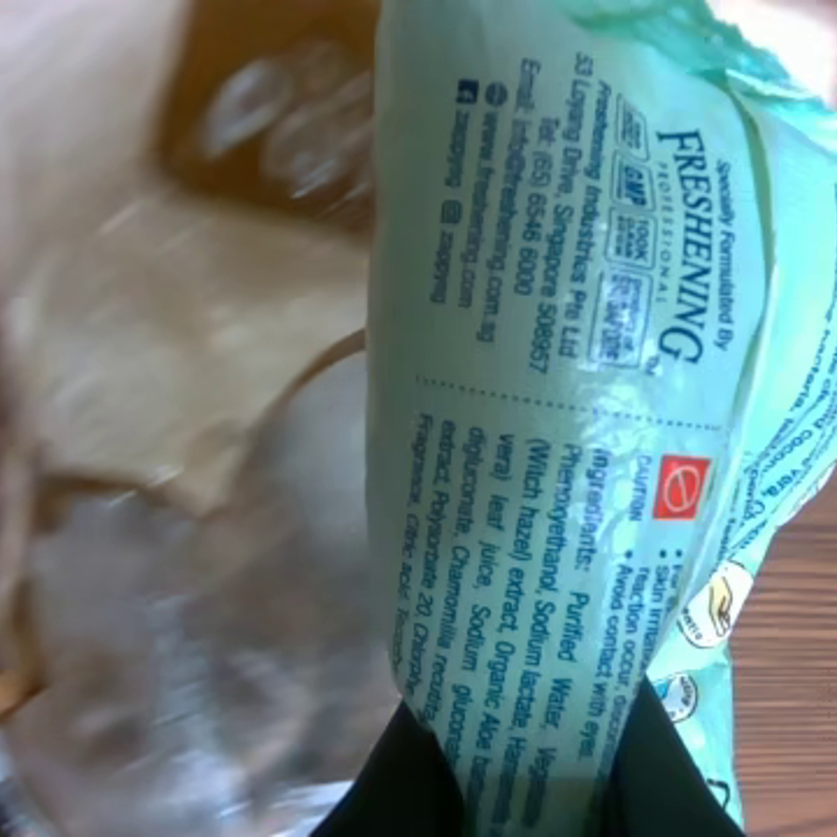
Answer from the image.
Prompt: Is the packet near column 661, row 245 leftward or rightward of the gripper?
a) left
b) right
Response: b

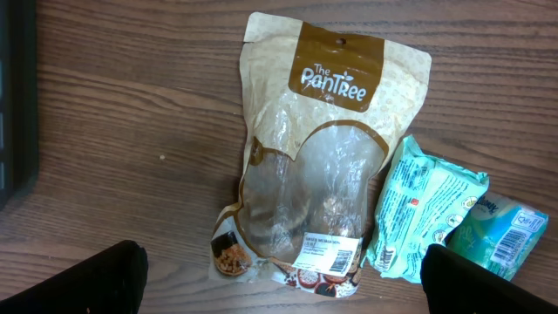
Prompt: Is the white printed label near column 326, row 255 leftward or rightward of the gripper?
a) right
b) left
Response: a

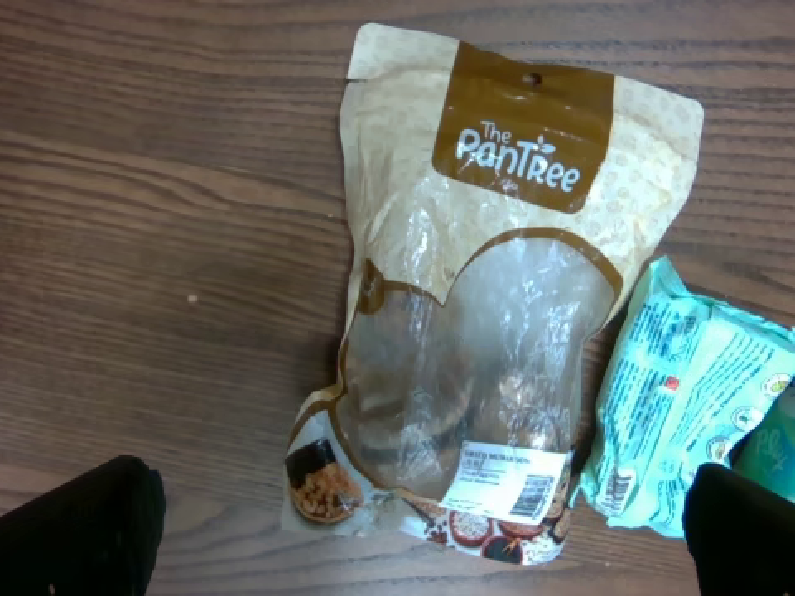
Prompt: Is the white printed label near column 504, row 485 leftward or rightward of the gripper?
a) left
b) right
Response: b

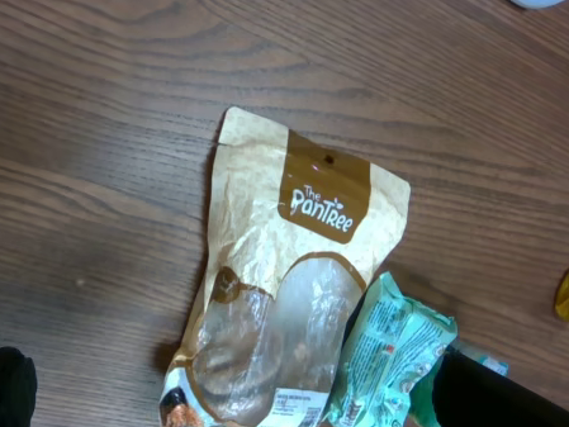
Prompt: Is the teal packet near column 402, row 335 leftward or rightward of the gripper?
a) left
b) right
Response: b

